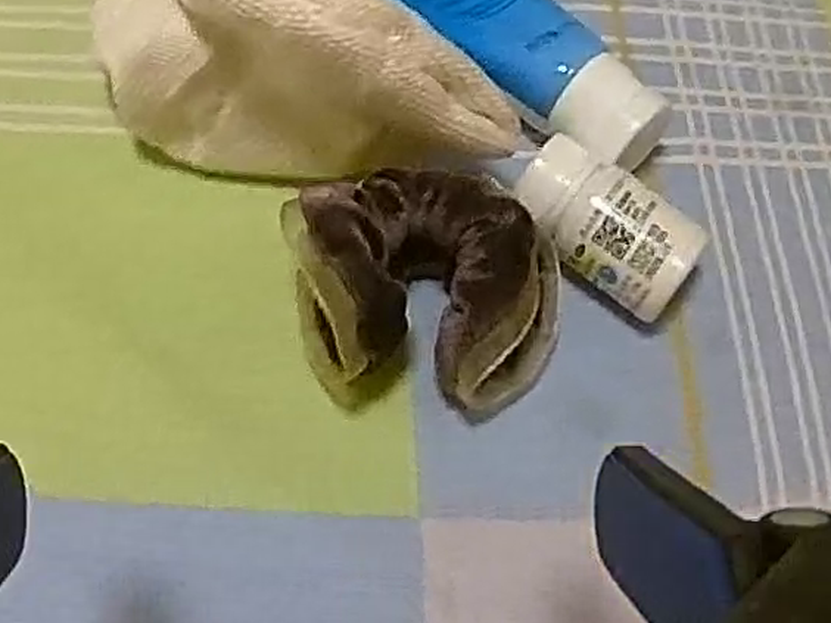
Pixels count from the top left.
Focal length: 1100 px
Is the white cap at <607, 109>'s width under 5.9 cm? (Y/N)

Y

